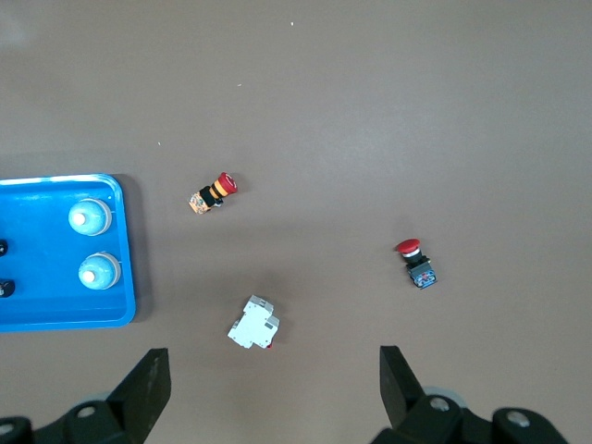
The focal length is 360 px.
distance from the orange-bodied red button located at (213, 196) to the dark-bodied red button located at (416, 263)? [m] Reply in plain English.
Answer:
distance from the orange-bodied red button located at (213, 196) to the dark-bodied red button located at (416, 263) is roughly 0.348 m
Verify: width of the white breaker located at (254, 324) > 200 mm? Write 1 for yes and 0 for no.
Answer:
0
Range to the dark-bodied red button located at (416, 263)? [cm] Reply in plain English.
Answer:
The range from the camera to the dark-bodied red button located at (416, 263) is 58.3 cm.
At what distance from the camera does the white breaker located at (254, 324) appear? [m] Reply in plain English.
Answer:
The z-distance from the camera to the white breaker located at (254, 324) is 0.595 m.
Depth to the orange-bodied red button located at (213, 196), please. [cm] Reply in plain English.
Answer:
The distance from the camera to the orange-bodied red button located at (213, 196) is 57.9 cm.
